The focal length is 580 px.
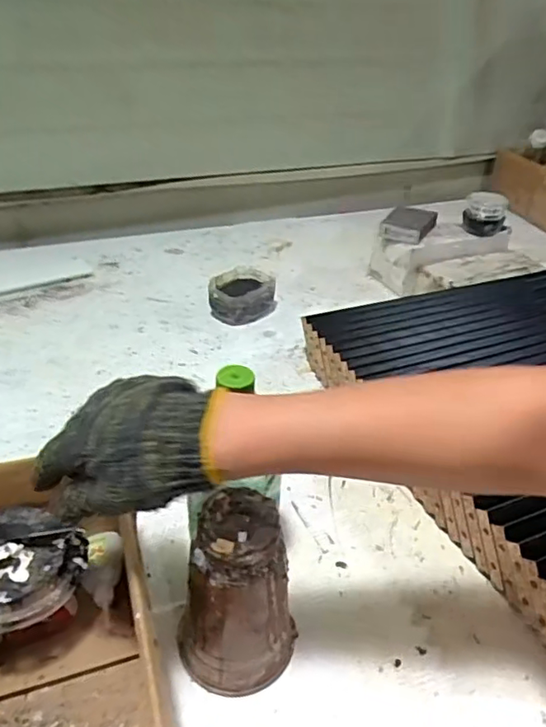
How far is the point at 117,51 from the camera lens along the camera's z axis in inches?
41.03

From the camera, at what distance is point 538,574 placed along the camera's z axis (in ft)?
1.562

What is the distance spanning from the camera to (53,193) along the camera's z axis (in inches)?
43.84

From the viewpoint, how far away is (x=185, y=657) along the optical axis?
45.9cm

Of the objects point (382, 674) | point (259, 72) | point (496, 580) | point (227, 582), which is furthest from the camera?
point (259, 72)

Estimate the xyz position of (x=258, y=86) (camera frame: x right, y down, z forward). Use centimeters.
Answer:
(-3.0, -57.8, 120.4)

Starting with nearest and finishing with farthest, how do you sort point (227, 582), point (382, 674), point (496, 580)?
1. point (227, 582)
2. point (382, 674)
3. point (496, 580)

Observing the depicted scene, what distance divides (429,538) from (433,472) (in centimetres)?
27.3

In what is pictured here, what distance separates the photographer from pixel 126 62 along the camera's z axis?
107.2cm

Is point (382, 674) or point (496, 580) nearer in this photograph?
point (382, 674)

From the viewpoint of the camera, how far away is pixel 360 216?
1.356 m

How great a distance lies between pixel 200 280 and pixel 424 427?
0.753 meters

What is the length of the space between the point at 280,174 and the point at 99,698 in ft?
3.643

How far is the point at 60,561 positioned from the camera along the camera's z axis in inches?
16.71

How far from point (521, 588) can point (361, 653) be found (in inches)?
5.87

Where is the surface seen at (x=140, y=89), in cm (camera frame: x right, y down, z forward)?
(-25.9, -53.6, 112.6)

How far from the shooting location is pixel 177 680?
1.474 feet

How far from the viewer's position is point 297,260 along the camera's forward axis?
1108 millimetres

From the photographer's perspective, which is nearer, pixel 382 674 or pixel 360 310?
pixel 382 674

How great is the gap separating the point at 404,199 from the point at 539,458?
1290 millimetres

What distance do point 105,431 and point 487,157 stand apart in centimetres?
141.1

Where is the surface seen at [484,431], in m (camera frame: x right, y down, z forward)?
(0.117, 0.038, 0.319)

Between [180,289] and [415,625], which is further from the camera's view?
[180,289]
